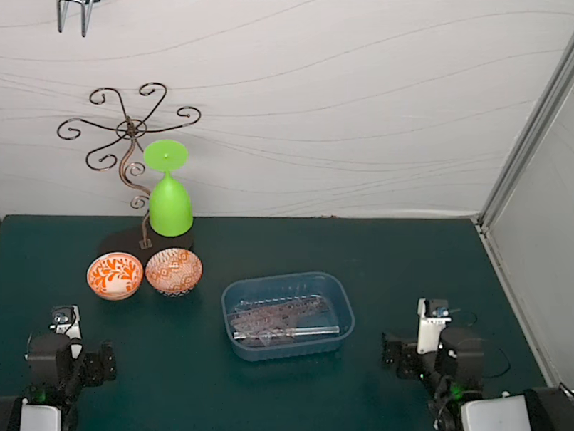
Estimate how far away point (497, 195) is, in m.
1.189
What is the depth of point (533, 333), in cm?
109.6
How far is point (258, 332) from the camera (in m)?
1.018
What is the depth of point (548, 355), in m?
1.066
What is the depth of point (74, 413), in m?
0.751
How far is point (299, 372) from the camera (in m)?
1.006
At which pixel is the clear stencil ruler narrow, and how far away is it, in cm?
(249, 314), 105.0 cm
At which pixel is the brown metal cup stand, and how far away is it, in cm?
(101, 161), 87.3 cm
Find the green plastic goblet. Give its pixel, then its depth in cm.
(170, 215), 95.5 cm
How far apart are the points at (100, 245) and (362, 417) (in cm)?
65.4
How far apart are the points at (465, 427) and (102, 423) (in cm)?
59.3
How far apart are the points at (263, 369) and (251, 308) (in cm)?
12.9
